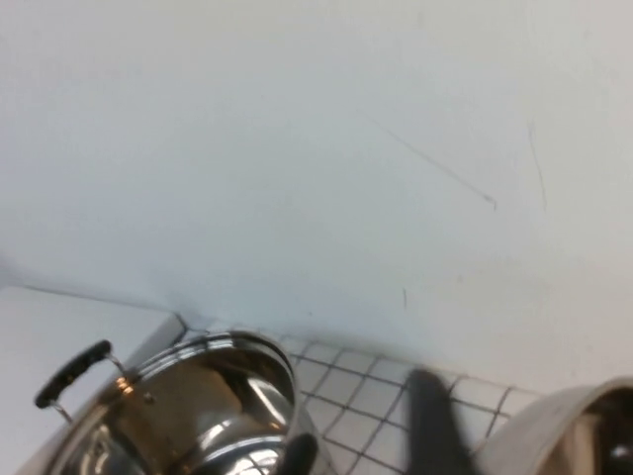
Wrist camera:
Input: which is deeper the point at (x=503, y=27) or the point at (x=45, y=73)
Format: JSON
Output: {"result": "point at (x=45, y=73)"}
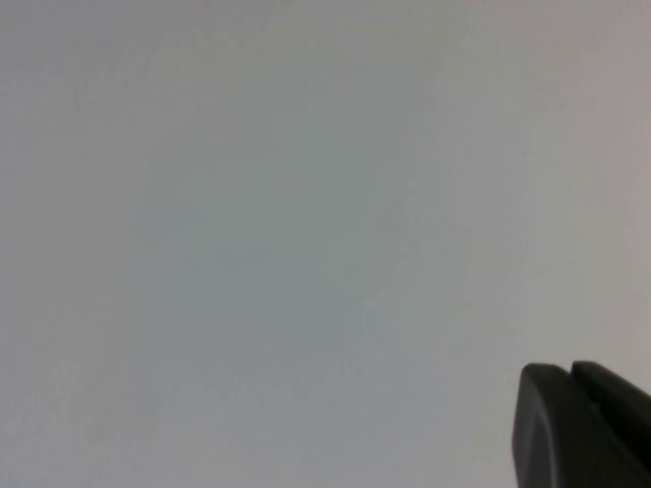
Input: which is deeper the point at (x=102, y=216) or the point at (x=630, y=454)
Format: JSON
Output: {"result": "point at (x=102, y=216)"}
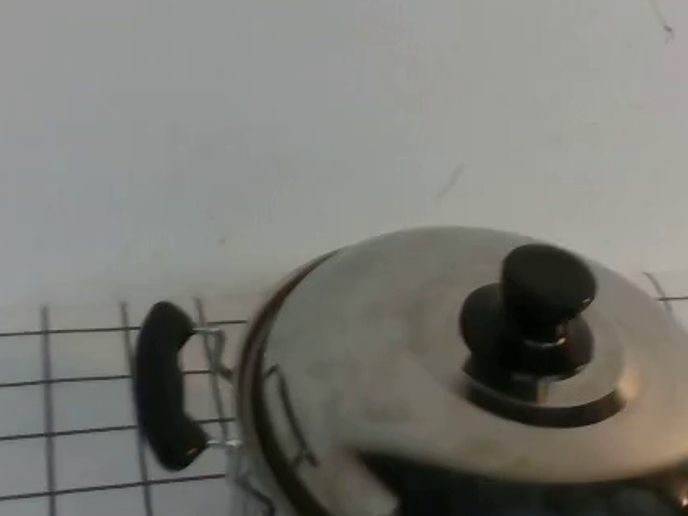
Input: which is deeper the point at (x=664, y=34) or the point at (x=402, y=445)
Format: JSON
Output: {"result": "point at (x=664, y=34)"}
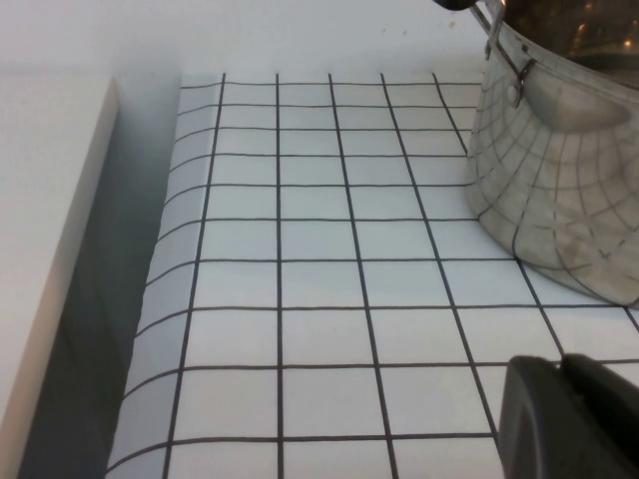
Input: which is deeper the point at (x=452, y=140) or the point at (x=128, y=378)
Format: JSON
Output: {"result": "point at (x=452, y=140)"}
